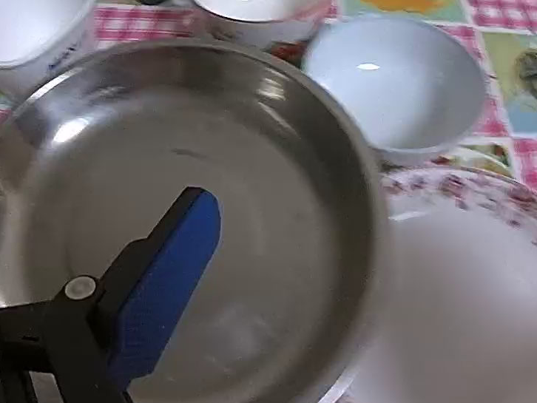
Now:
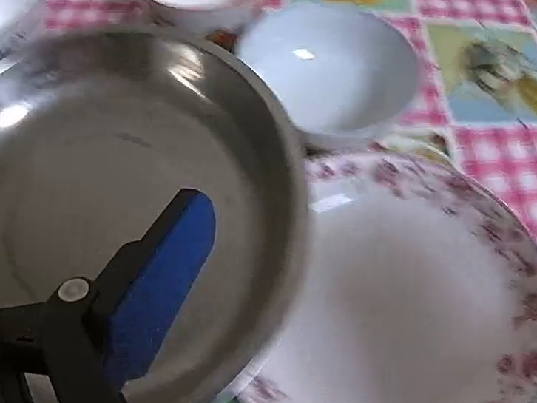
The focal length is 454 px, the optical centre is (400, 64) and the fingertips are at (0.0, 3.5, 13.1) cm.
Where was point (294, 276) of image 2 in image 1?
[377, 294]
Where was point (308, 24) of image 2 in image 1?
[370, 37]
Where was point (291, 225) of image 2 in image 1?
[372, 243]
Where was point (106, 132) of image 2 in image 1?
[164, 147]
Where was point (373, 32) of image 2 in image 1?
[433, 44]
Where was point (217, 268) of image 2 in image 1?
[292, 285]
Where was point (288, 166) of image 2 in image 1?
[365, 183]
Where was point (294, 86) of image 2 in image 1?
[359, 100]
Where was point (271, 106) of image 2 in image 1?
[342, 121]
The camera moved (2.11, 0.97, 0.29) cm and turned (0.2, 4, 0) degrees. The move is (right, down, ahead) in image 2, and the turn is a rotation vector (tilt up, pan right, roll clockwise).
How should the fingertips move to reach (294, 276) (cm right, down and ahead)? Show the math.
Match in image 1: (377, 294)
Lens distortion: too large to triangulate
Estimated depth ≈ 16.2 cm
Right of the camera ≈ -4.2 cm
Down from the camera ≈ 8.4 cm
From the fingertips = (right, down, depth) − fingertips = (-4.2, 8.4, 16.2) − (0.0, 3.5, 13.1) = (-4.2, 4.9, 3.1) cm
Would the fingertips close on that exact spot? no
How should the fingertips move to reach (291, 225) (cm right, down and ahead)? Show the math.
Match in image 1: (372, 243)
Lens distortion: too large to triangulate
Estimated depth ≈ 18.1 cm
Right of the camera ≈ -4.6 cm
Down from the camera ≈ 6.9 cm
From the fingertips = (right, down, depth) − fingertips = (-4.6, 6.9, 18.1) − (0.0, 3.5, 13.1) = (-4.6, 3.4, 5.0) cm
Would the fingertips close on that exact spot? no
